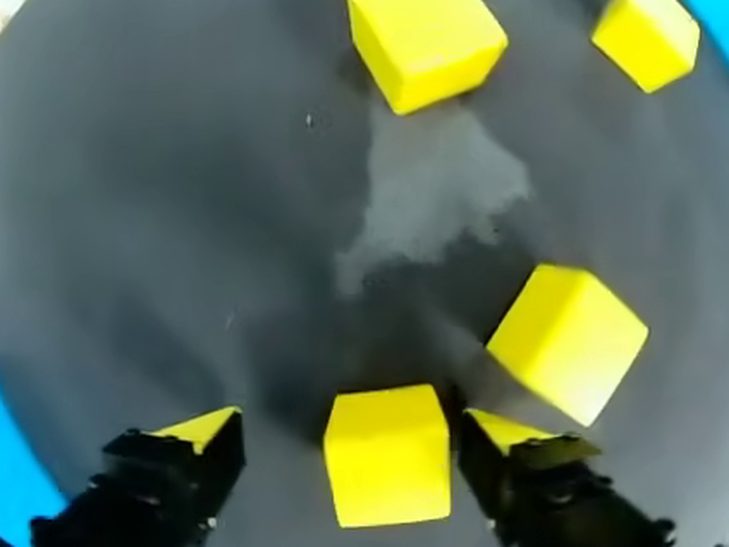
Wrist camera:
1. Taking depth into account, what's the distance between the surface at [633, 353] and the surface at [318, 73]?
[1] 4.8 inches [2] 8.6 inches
1
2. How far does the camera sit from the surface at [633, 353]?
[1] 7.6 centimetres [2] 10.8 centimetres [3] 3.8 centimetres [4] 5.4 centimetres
1
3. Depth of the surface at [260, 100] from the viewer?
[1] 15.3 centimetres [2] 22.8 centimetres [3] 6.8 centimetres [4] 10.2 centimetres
4
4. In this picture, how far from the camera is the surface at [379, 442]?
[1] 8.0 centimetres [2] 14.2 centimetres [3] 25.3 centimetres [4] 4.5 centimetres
1
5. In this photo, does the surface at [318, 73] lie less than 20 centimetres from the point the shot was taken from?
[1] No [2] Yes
2
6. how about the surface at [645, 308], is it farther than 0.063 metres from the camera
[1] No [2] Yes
2
